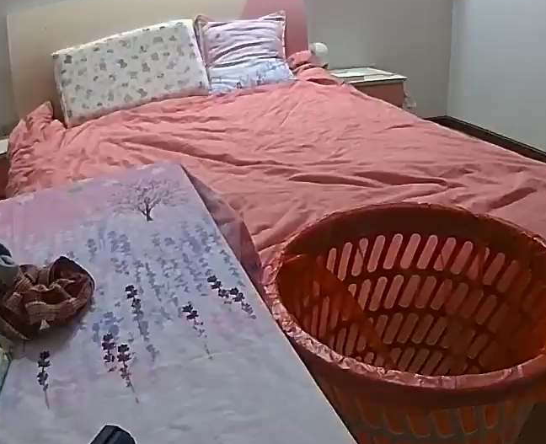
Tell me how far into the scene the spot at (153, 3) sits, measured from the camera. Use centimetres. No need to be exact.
I'd estimate 224 centimetres.
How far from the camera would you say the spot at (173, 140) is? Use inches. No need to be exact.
67 inches from the camera.
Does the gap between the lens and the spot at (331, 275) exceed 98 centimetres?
no
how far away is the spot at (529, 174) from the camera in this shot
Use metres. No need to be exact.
Maybe 1.23 metres.
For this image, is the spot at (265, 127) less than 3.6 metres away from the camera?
yes
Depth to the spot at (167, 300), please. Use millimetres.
Maybe 390 millimetres.
